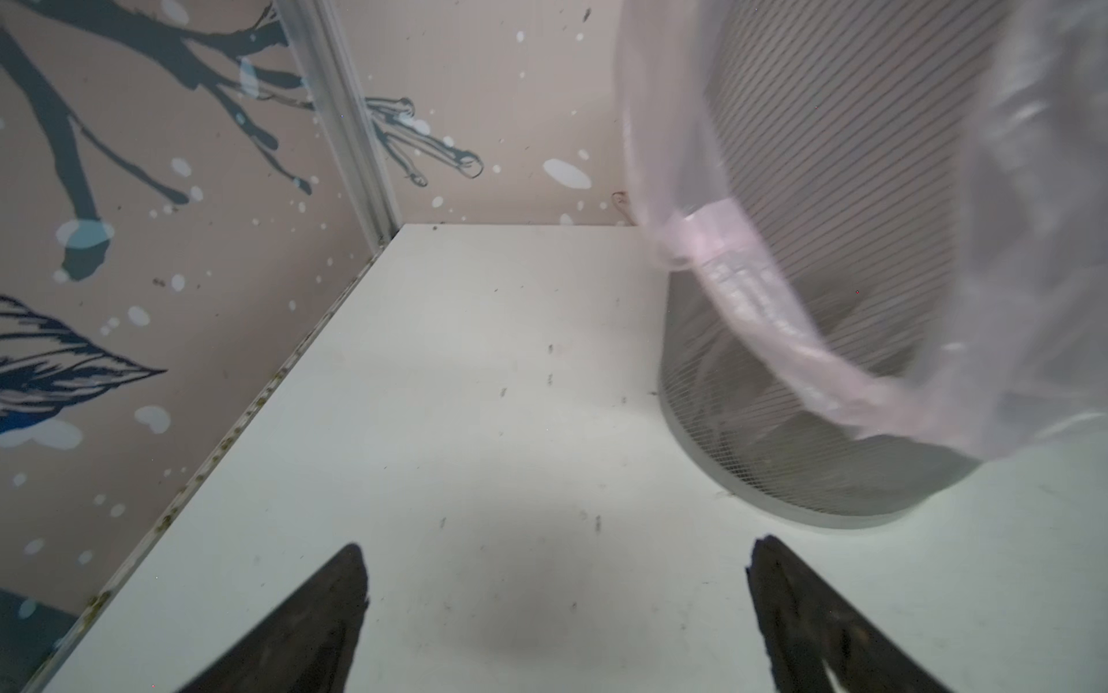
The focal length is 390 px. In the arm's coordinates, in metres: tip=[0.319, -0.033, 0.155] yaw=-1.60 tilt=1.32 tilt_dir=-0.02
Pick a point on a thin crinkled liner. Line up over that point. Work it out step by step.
Thin crinkled liner: at (750, 287)
Spot straight below the gripper: (562, 686)
Offset right in the image: about 0.070 m
Offset up in the image: about 0.073 m
Image right, in the arm's axes = (cos(yaw), sin(yaw)) = (cos(-1.60), sin(-1.60)) = (-0.029, -1.000)
Image up, in the arm's axes = (-sin(yaw), cos(yaw)) = (1.000, -0.029)
Move = offset right * image right + offset up * image up = 0.070 * (-0.029, -1.000) + 0.073 * (1.000, -0.029) = (0.071, -0.072) m
Target = tip + move = (0.319, -0.033) + (0.071, -0.072) = (0.390, -0.105) m
Length of the move = sqrt(0.071^2 + (-0.072)^2) = 0.101 m
Lined up to begin with (within 0.02 m)? 0.101 >= 0.02, so no
